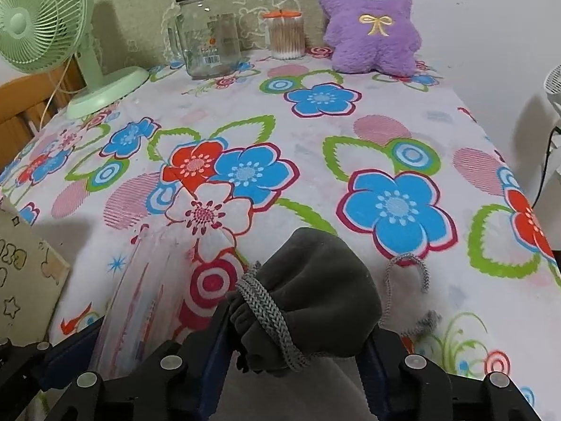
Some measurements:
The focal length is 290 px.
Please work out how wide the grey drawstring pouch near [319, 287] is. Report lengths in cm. 5.1
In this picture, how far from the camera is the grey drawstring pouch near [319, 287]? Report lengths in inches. 3.9
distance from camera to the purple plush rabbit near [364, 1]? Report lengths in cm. 28.6
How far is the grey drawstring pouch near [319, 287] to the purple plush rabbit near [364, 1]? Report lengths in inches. 15.1
